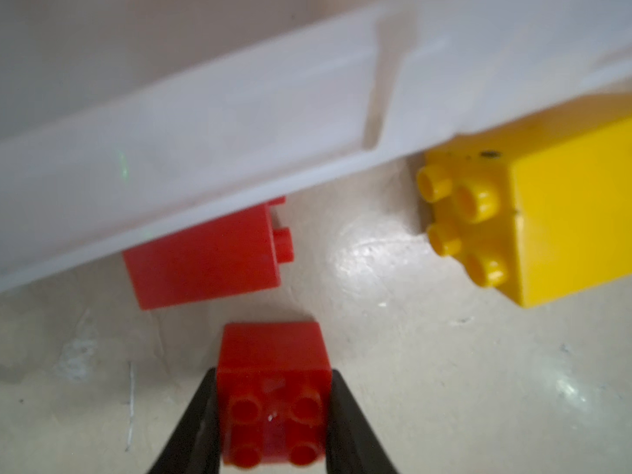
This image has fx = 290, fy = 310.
Between pixel [487, 439] and pixel [32, 393], the one that lies farther from the camera is pixel [487, 439].
Of pixel [432, 445] and pixel [93, 70], the one in front from the camera's view is pixel [93, 70].
The picture puts pixel [385, 383] at a depth of 11.3 centimetres.
In camera coordinates, pixel [426, 170] has a depth of 7.6 centimetres.
The estimated depth of pixel [207, 2] from the camera is 6.3 centimetres.
